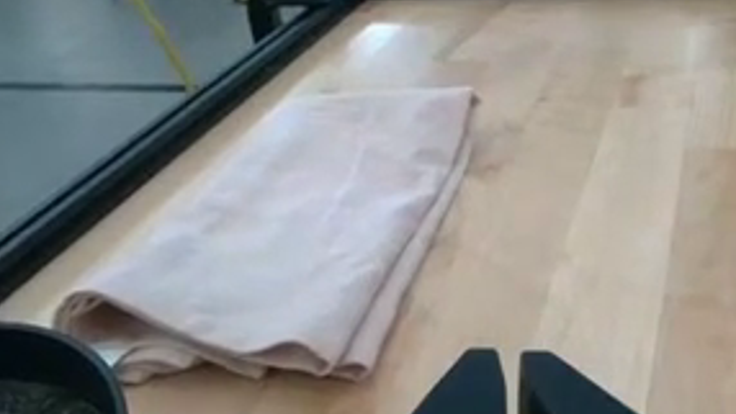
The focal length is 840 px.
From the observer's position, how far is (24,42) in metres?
3.862

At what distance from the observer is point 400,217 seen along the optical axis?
1.306ft

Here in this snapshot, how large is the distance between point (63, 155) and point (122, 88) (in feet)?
1.800

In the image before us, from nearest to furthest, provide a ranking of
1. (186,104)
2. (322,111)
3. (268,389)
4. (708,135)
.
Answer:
(268,389)
(708,135)
(322,111)
(186,104)

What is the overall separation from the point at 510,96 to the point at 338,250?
20.9cm

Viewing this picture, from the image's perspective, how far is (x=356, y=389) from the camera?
1.038ft

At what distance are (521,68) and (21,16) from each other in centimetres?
418.9

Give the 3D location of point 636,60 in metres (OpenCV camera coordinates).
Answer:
(0.183, -0.099, 0.556)

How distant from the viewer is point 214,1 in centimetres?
405.0

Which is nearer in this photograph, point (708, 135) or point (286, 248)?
point (286, 248)

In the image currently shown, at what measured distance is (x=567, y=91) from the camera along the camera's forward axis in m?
0.527

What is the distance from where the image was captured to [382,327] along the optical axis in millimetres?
335

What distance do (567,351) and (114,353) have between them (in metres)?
0.179

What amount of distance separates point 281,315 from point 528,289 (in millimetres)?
105

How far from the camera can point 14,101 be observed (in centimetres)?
320.5

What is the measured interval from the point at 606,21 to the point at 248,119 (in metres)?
0.282

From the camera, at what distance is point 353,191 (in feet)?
1.411

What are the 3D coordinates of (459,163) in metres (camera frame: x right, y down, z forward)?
(0.051, -0.024, 0.454)

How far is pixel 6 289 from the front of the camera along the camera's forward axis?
0.415 m

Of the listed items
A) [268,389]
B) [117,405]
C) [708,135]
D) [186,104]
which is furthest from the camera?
[186,104]

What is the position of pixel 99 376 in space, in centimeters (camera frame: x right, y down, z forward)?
(-6.1, 3.9, 19.5)

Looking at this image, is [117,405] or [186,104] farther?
[186,104]

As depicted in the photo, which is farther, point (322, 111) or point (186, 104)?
point (186, 104)
